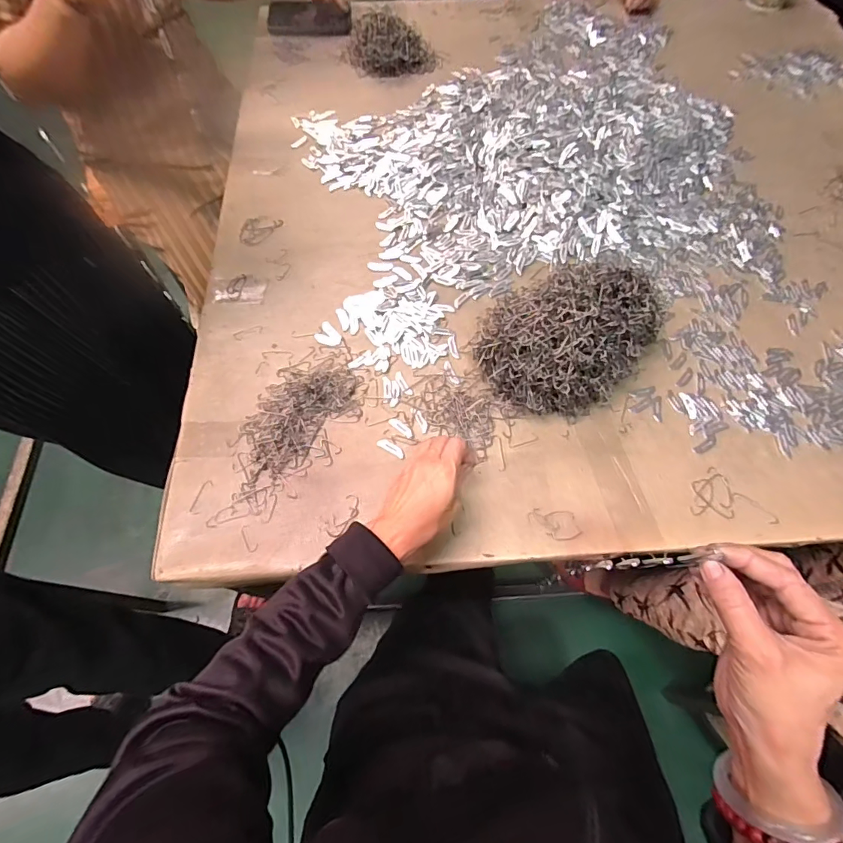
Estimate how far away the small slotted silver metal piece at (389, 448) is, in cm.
54.7
